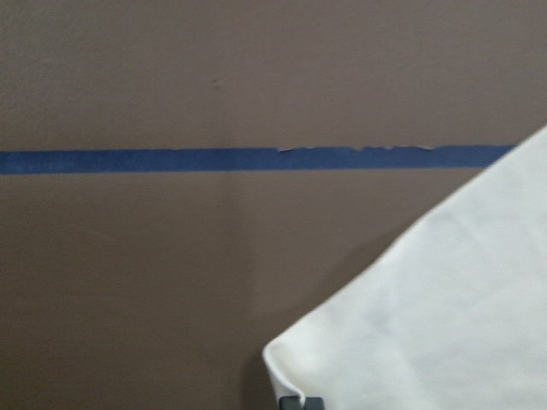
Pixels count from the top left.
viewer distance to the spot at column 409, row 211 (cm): 17.8
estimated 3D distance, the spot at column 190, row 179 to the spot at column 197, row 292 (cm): 5.0
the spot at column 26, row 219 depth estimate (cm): 17.3
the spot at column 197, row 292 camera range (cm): 17.6
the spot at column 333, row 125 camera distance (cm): 17.5
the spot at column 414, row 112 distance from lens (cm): 17.6
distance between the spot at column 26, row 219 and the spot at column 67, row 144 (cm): 3.8
